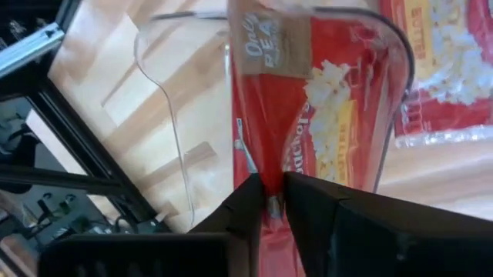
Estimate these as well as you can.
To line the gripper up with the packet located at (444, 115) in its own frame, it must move 1 cm up.
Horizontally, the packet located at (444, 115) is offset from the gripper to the right.
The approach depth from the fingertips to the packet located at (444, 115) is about 8 cm.
